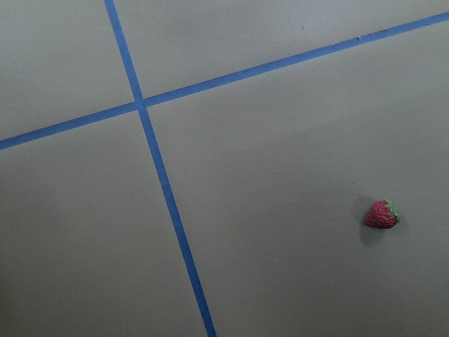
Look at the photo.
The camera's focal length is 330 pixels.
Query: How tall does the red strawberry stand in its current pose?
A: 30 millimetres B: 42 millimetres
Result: A: 30 millimetres
